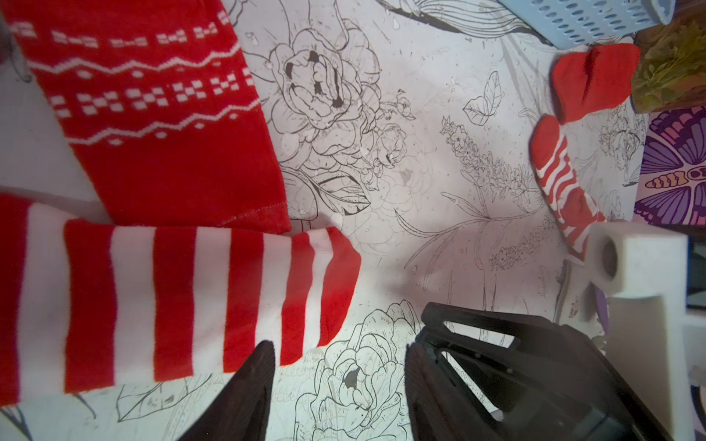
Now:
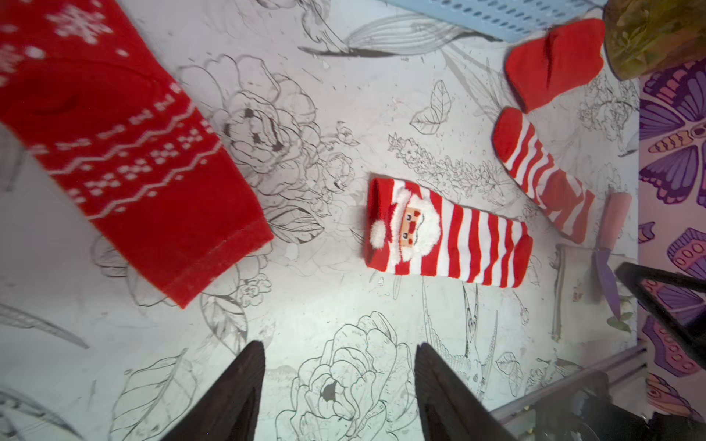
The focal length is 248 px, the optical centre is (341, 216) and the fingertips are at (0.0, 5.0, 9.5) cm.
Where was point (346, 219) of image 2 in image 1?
[392, 198]
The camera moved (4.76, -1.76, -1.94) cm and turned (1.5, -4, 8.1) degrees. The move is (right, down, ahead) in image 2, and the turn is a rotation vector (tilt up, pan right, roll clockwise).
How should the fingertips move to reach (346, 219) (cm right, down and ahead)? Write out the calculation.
In image 1: (392, 198)
Lens distortion: small
With the camera's turn undone = (392, 198) rotated by (-1.5, 4, -8.1) degrees = (408, 196)
Parallax in x = 408 - 346 = 62 px
Pixels from centre = 408 - 341 = 67 px
Depth = (focal length * move right - pixels from centre * move ahead) / parallax = (248 * 4.76 - 67 * (-1.94)) / 62 = (1180.48 - (-129.98)) / 62 = 1310.46 / 62 = 21.1 cm
Right of the camera = (x - centre x) * depth / focal length = (346 - 341) * 21.1 / 248 = 0.4 cm
Down from the camera = (y - centre y) * depth / focal length = (219 - 216) * 21.1 / 248 = 0.3 cm
From the fingertips = (right, down, depth) - fingertips = (0.4, 0.3, 21.1) - (0.0, 5.0, 9.5) = (0.4, -4.7, 11.6) cm
Would closing now pinch that exact spot? no
